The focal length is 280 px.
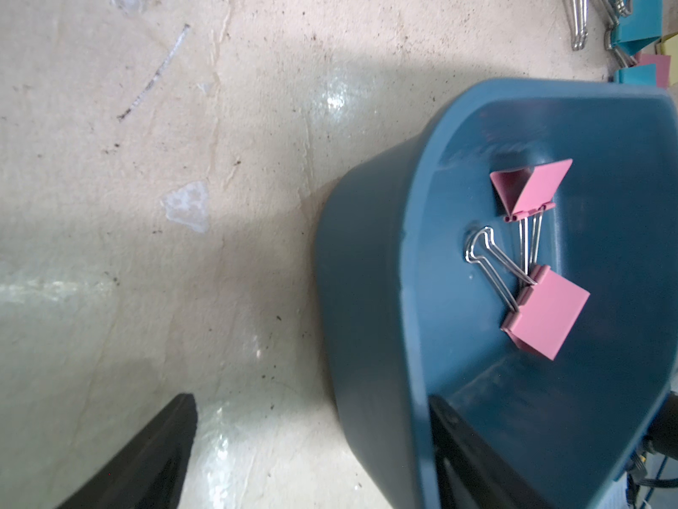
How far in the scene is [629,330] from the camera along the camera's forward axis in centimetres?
20.6

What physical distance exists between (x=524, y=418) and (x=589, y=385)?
55 mm

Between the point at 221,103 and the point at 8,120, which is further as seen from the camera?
the point at 221,103

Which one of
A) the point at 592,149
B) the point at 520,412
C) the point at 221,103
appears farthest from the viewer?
the point at 592,149

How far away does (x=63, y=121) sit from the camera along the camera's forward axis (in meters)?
0.078

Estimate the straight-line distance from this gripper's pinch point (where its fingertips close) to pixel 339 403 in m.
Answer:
0.026

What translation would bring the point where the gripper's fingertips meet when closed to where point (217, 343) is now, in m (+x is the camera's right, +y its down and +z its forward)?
(-0.038, -0.018, 0.007)

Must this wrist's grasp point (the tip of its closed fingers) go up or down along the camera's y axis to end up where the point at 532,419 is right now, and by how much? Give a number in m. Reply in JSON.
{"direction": "down", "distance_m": 0.034}

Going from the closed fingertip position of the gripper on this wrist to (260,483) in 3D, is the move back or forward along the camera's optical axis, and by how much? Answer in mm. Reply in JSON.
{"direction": "forward", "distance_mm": 19}

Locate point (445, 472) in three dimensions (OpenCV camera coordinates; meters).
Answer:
(0.030, 0.057, 0.084)

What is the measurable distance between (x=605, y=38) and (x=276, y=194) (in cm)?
35.1

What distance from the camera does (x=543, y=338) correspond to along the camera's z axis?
0.648ft

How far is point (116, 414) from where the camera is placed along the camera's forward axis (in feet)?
0.285

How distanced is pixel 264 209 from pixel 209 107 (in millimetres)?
39

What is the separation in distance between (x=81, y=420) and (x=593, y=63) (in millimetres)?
406

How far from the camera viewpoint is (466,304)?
17.6cm

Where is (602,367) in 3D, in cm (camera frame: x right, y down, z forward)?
(16.7, 6.7, 19.7)

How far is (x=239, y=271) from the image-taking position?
107 millimetres

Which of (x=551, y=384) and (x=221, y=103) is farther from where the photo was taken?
(x=551, y=384)

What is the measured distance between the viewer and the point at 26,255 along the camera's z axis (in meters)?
0.074

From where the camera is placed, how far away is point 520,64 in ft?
0.665

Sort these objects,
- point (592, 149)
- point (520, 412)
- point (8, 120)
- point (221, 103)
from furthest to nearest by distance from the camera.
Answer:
1. point (592, 149)
2. point (520, 412)
3. point (221, 103)
4. point (8, 120)

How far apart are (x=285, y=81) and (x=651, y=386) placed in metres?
0.251

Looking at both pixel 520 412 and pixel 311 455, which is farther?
pixel 520 412

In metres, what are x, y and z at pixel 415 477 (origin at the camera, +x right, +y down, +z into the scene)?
(0.019, 0.053, 0.075)

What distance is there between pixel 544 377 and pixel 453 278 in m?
0.090

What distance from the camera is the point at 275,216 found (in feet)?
0.371
